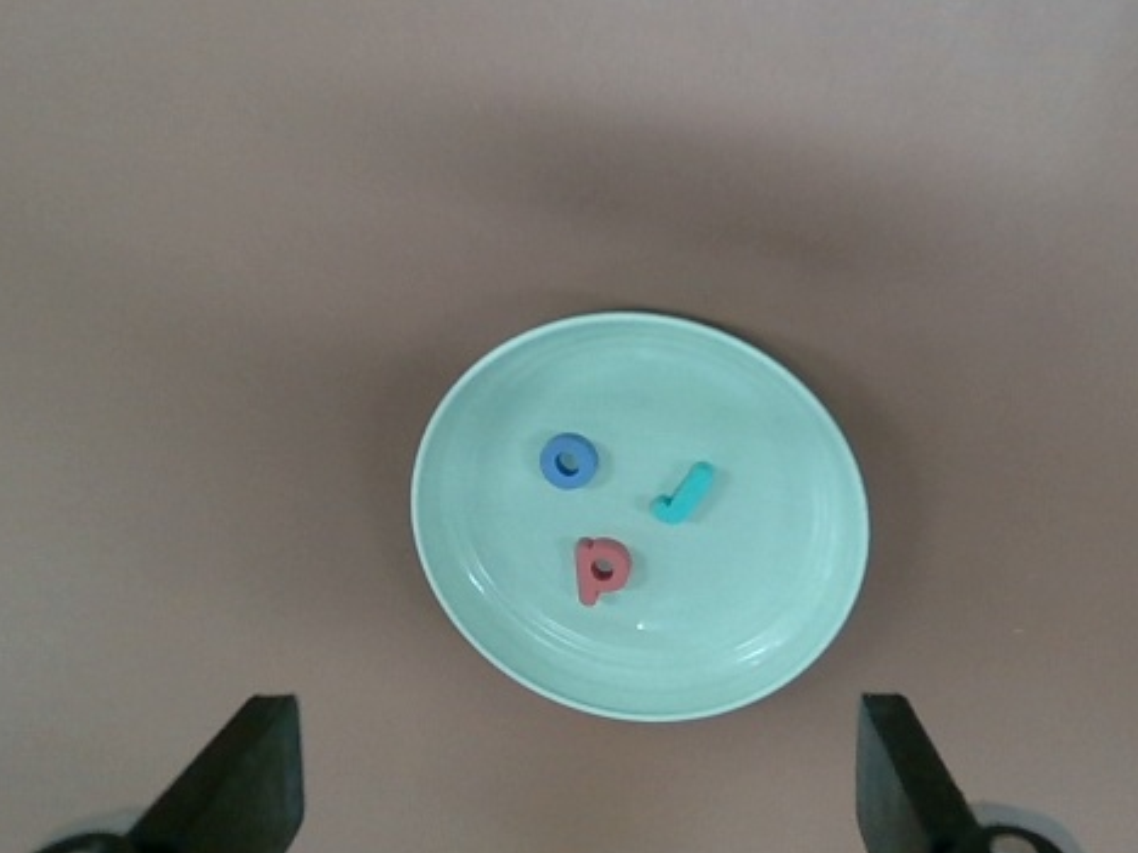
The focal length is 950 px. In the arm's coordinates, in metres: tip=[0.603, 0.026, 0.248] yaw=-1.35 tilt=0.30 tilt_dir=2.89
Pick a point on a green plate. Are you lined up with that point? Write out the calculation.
Green plate: at (740, 591)
Going straight down, the gripper lands at: (700, 297)
Gap right in the picture ~ 0.020 m
Gap up in the picture ~ -0.137 m
Picture right, in the arm's axes = (cos(yaw), sin(yaw)) = (cos(-1.35), sin(-1.35)) = (0.219, -0.976)
Picture up, in the arm's axes = (-sin(yaw), cos(yaw)) = (0.976, 0.219)
Move = gap right * picture right + gap up * picture up = 0.020 * (0.219, -0.976) + (-0.137) * (0.976, 0.219) = (-0.129, -0.050) m
Goal = tip + move = (0.603, 0.026) + (-0.129, -0.050) = (0.474, -0.024) m
Distance to move = sqrt((-0.129)**2 + (-0.050)**2) = 0.138 m
Lined up (within 0.02 m)? 0.138 >= 0.02, so no
